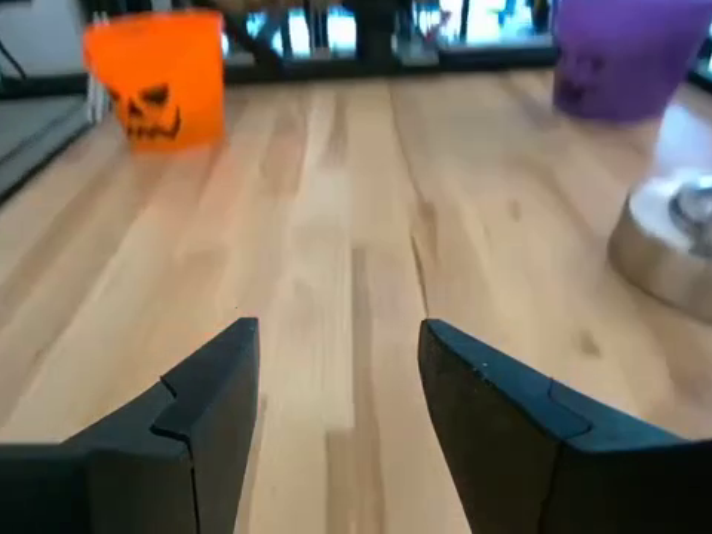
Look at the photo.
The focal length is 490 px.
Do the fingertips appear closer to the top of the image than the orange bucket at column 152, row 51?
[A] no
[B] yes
A
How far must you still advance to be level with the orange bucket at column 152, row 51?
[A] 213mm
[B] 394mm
B
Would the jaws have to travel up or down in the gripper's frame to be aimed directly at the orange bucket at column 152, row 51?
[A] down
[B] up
B
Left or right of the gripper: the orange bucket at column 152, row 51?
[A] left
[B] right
A
